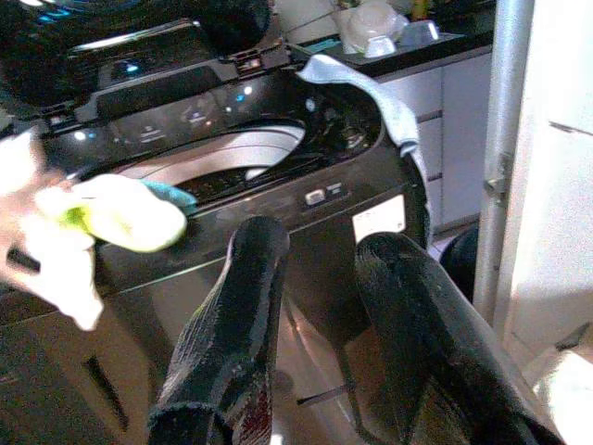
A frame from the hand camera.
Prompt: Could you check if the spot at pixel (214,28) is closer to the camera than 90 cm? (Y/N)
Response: Y

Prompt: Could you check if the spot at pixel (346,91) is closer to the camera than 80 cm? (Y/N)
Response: Y

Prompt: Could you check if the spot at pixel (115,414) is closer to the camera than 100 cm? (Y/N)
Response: Y

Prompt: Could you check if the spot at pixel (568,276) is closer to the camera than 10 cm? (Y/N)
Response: N

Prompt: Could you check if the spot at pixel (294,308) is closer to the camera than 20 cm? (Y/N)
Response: N

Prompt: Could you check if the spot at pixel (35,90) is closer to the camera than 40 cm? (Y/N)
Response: N

